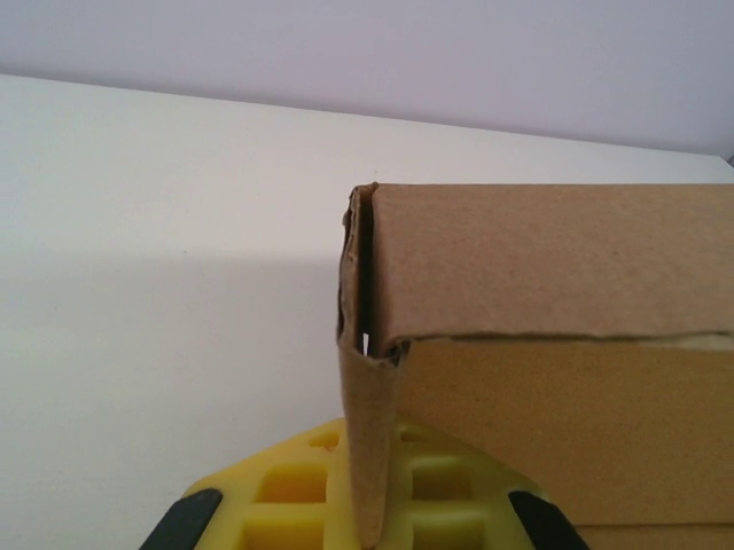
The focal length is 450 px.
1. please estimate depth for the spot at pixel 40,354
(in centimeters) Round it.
Approx. 24 centimeters.
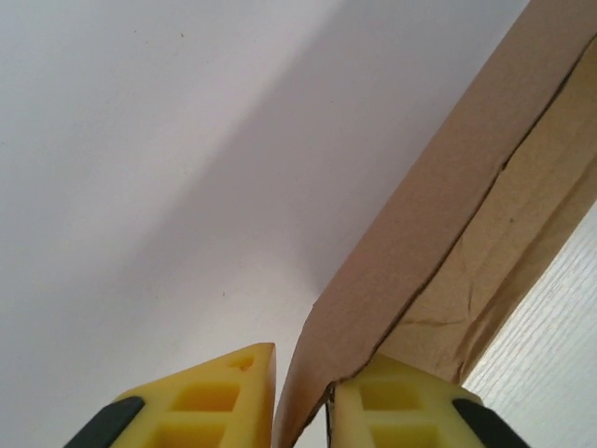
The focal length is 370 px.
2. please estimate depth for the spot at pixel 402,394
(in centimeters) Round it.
Approx. 7 centimeters.
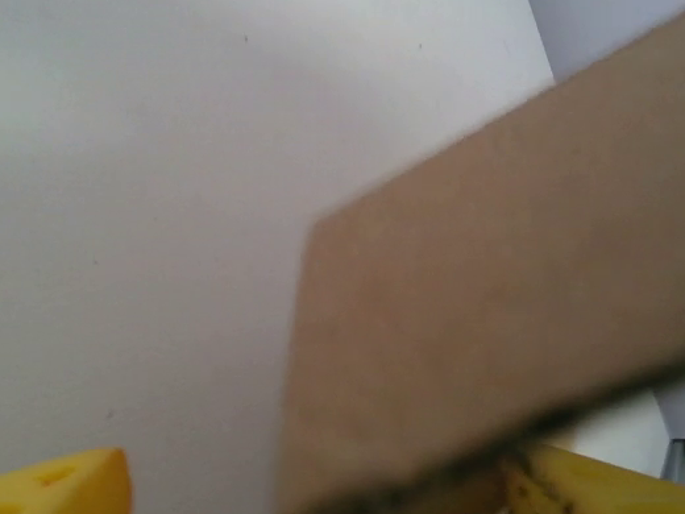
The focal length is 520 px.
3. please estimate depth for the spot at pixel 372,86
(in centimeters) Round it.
Approx. 29 centimeters.
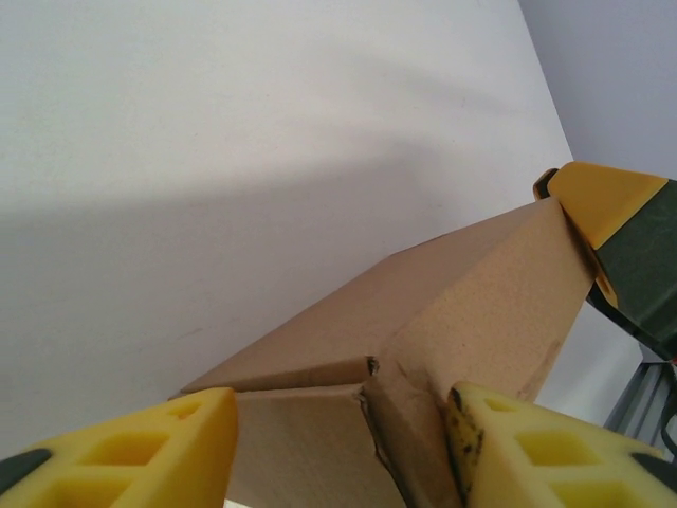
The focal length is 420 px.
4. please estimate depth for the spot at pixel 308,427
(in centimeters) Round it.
Approx. 9 centimeters.
